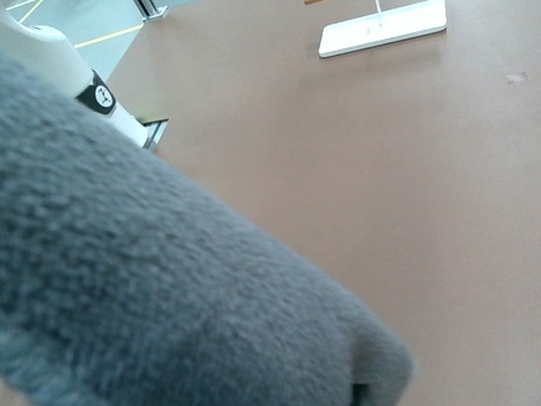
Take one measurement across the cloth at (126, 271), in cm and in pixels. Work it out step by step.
Physical size ≈ 5.6 cm
Edge pixels: (35, 404), (190, 180)
Size in the image = √((190 − 35)² + (404 − 180)²) = 272 px
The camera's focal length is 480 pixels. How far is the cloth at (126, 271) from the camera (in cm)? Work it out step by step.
Depth = focal length × physical size ÷ size in the image = 480 × 5.6 ÷ 272 = 9.9 cm
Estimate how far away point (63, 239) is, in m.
0.088
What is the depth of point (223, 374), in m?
0.106
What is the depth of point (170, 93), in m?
1.019
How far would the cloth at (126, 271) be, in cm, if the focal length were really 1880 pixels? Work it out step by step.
Depth = focal length × physical size ÷ size in the image = 1880 × 5.6 ÷ 272 = 38.7 cm
